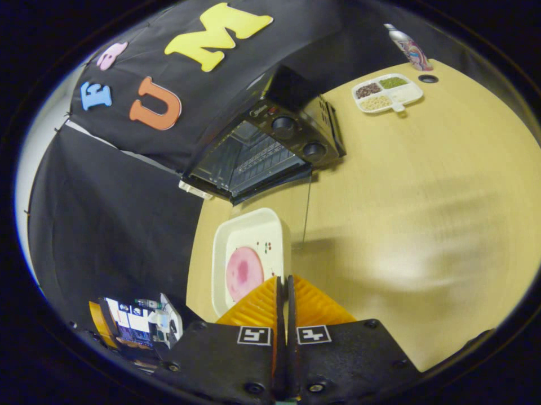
Compute the depth of the point at (318, 239) in camera coordinates.
a. 7.7 centimeters b. 29.4 centimeters c. 3.9 centimeters d. 15.0 centimeters
Answer: b.
Which one is farther, camera-wise: the point at (156, 132) or the point at (413, 284)?
a. the point at (156, 132) b. the point at (413, 284)
Answer: a.
what is distance between the point at (156, 132) and the point at (413, 284)
a. 56.7 centimeters b. 111.6 centimeters c. 28.8 centimeters
Answer: b.
What depth would a depth sensor at the camera report for the point at (225, 251)?
a. 11.6 centimeters b. 97.2 centimeters c. 47.8 centimeters d. 23.5 centimeters
Answer: d.
Could you estimate how much farther the point at (188, 124) is from the camera than the point at (252, 175)?
a. 23.6 centimeters b. 5.0 centimeters c. 10.8 centimeters
Answer: a.
Give an estimate of the distance between the point at (252, 175) and the point at (225, 251).
a. 47.9 centimeters b. 28.6 centimeters
Answer: b.
